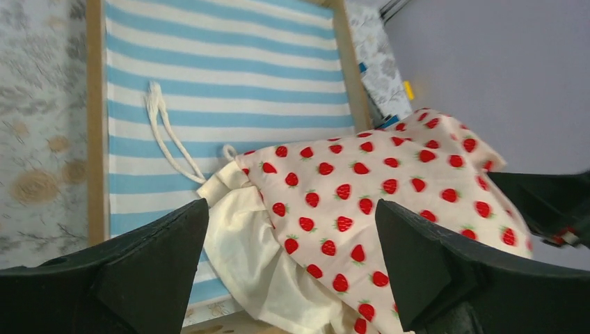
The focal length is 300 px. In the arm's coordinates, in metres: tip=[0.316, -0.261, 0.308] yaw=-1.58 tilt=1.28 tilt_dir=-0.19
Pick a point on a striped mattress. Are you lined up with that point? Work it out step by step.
Striped mattress: pixel (238, 56)
Going straight down, the gripper lands at: (191, 246)
Error right in the image ≈ 0.029 m
Error up in the image ≈ 0.255 m
Image right, in the arm's axes = (cos(yaw), sin(yaw)) = (cos(-1.58), sin(-1.58)) = (-0.009, -1.000)
Image up, in the arm's axes = (-sin(yaw), cos(yaw)) = (1.000, -0.009)
Move = error right × image right + error up × image up = 0.029 × (-0.009, -1.000) + 0.255 × (1.000, -0.009) = (0.255, -0.031) m
New position = tip + move = (0.316, -0.261) + (0.255, -0.031) = (0.571, -0.292) m
Distance to move = √(0.255² + (-0.031)²) = 0.257 m
Lined up (within 0.02 m)? 0.257 ≥ 0.02, so no
